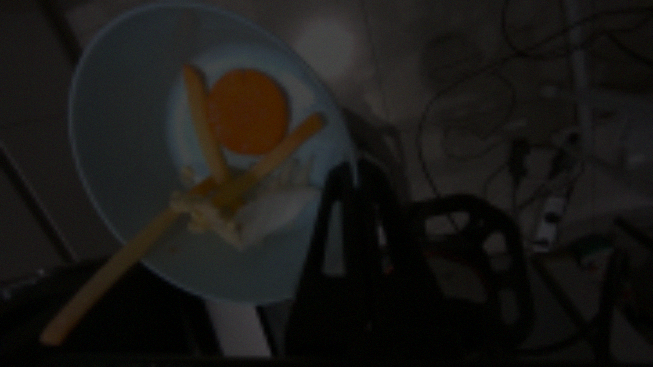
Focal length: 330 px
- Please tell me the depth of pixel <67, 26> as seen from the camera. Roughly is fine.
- 111 centimetres
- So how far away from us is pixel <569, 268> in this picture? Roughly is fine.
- 111 centimetres
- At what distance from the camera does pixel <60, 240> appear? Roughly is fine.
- 95 centimetres
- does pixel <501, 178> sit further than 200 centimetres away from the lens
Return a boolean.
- false
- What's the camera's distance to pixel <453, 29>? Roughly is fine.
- 96 centimetres
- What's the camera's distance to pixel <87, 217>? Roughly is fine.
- 103 centimetres
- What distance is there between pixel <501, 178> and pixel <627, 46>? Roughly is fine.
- 49 centimetres
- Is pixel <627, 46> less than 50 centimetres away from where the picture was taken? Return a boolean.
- false
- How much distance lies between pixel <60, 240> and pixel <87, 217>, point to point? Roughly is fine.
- 10 centimetres
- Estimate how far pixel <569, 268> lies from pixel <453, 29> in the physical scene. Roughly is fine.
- 89 centimetres
